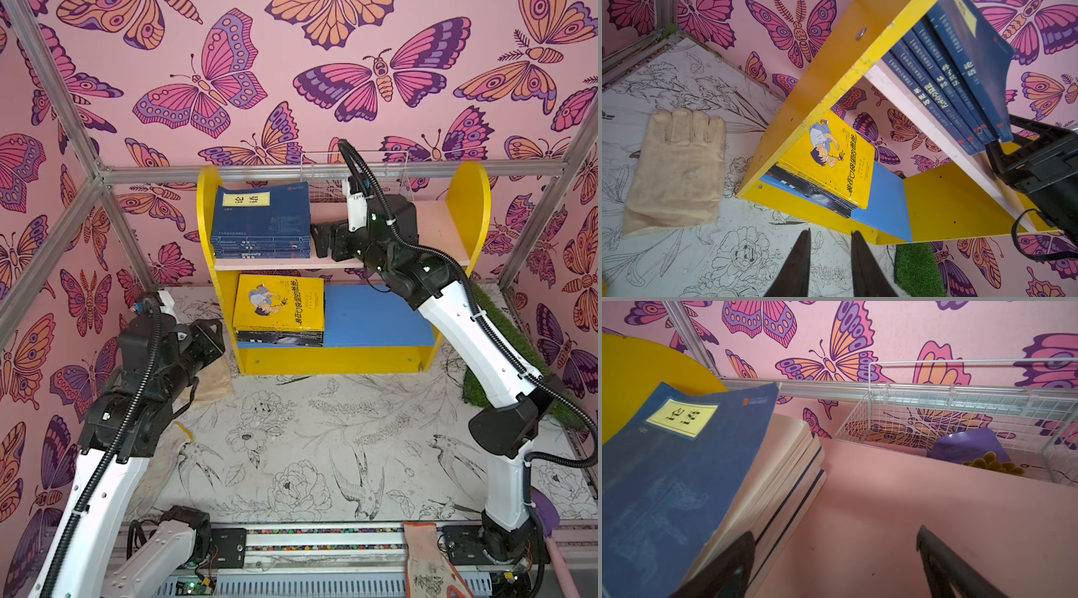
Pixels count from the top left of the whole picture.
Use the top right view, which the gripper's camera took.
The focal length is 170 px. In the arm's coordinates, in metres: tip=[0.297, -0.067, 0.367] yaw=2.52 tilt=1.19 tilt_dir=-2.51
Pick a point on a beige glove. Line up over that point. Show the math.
Beige glove: at (676, 170)
Where the gripper would land: (712, 264)
Error right in the image ≈ -0.118 m
Error up in the image ≈ 0.147 m
Image right, in the arm's axes = (cos(yaw), sin(yaw)) = (cos(2.52), sin(2.52)) = (-0.813, 0.582)
Image up, in the arm's axes = (-sin(yaw), cos(yaw)) = (-0.582, -0.813)
Move = error right × image right + error up × image up = -0.118 × (-0.813, 0.582) + 0.147 × (-0.582, -0.813) = (0.010, -0.188) m
Target = tip + move = (0.297, -0.067) + (0.010, -0.188) = (0.307, -0.255) m
Distance to move = √(0.010² + (-0.188)²) = 0.188 m
Lined up before moving (within 0.02 m)? 0.188 ≥ 0.02, so no
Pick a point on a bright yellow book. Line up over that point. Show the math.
Bright yellow book: at (833, 159)
Where the gripper would land: (712, 264)
Error right in the image ≈ 0.117 m
Error up in the image ≈ 0.155 m
Image right, in the arm's axes = (cos(yaw), sin(yaw)) = (cos(2.52), sin(2.52)) = (-0.813, 0.582)
Image up, in the arm's axes = (-sin(yaw), cos(yaw)) = (-0.582, -0.813)
Move = error right × image right + error up × image up = 0.117 × (-0.813, 0.582) + 0.155 × (-0.582, -0.813) = (-0.185, -0.058) m
Target = tip + move = (0.297, -0.067) + (-0.185, -0.058) = (0.112, -0.125) m
Distance to move = √((-0.185)² + (-0.058)²) = 0.194 m
Lined up before moving (within 0.02 m)? 0.194 ≥ 0.02, so no
